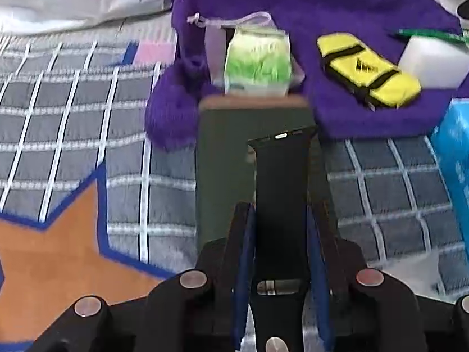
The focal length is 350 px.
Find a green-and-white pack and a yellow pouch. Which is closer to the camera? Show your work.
Green-and-white pack: at (258, 64), depth: about 29.1 cm
Yellow pouch: at (366, 72), depth: about 32.3 cm
Depths: 29.1 < 32.3
Answer: green-and-white pack
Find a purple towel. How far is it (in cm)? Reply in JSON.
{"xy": [341, 16], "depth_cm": 41.5}
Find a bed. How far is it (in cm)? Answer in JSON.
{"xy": [49, 129], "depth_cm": 25.8}
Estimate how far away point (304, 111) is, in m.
0.234
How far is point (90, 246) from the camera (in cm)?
20.4
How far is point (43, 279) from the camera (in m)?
0.182
